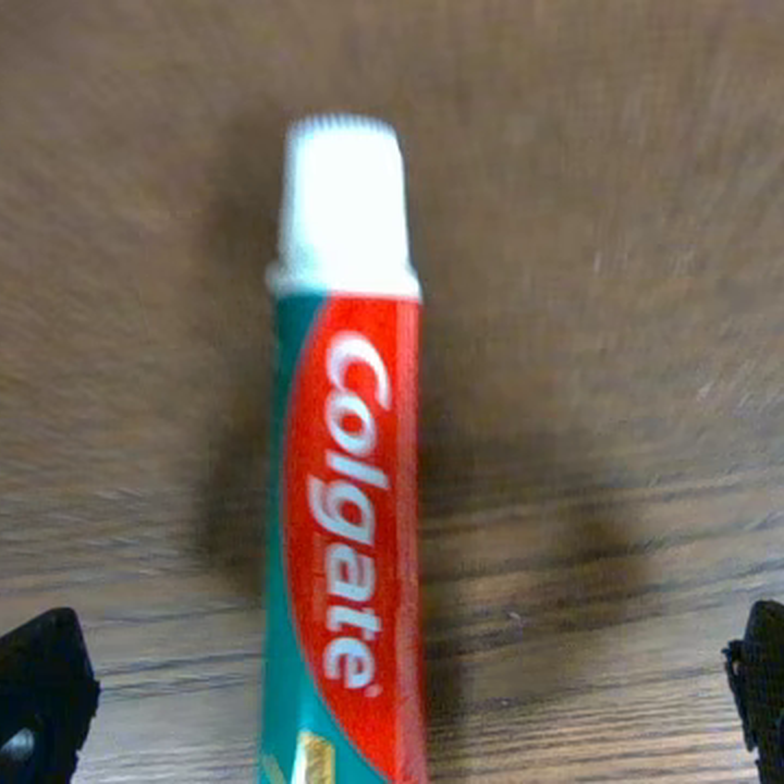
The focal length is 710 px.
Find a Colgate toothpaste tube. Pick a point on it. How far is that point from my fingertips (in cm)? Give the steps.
Where the fingertips would meet: at (412, 644), depth ≈ 9.5 cm
Colgate toothpaste tube: at (343, 652), depth ≈ 9.3 cm
Forward = object depth − fingertip depth = 9.3 − 9.5 = -0.2 cm
Right of the fingertips ≈ -0.9 cm
Down from the fingertips ≈ 0.0 cm
Straight-line distance = √(forward² + right² + down²) = √((-0.2)² + (-0.9)² + 0.0²) = 0.9 cm
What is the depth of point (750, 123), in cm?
11.2
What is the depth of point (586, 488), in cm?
11.2
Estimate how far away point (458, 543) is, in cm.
11.2
